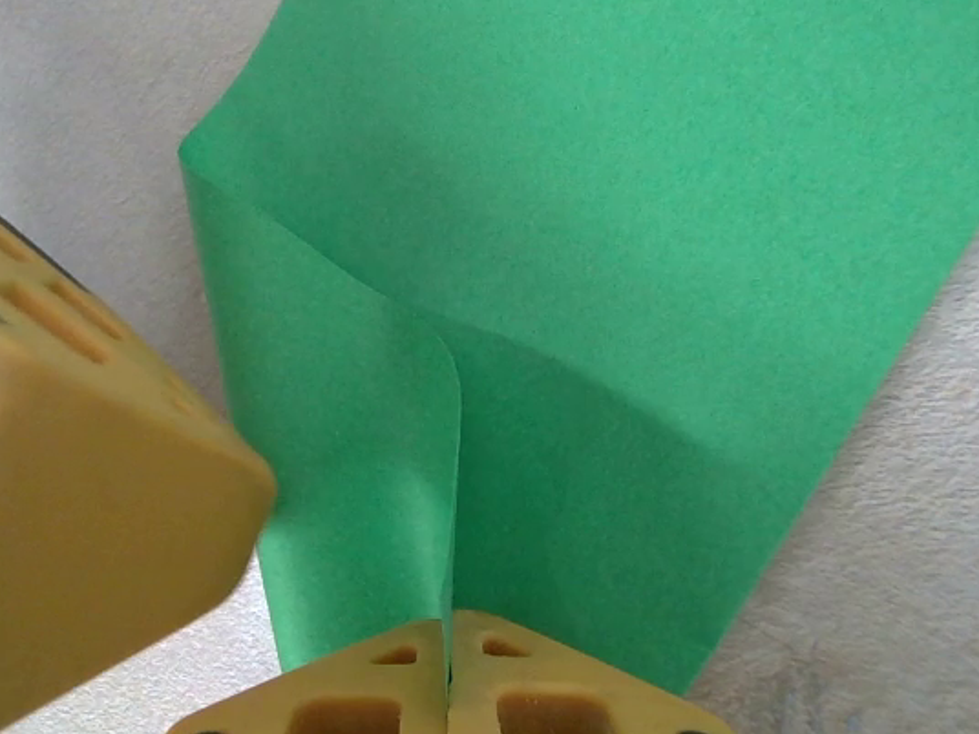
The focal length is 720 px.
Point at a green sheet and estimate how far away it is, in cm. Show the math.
Position in the image: (576, 243)
Opposite edges: (216, 323), (915, 323)
Apparent span = 915 - 216 = 699 px
Real span ≈ 9.2 cm
Distance = focal length · real span / apparent span = 720 · 9.2 / 699 = 9.5 cm
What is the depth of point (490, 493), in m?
0.09
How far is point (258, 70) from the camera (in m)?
0.11
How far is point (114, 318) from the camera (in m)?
0.09
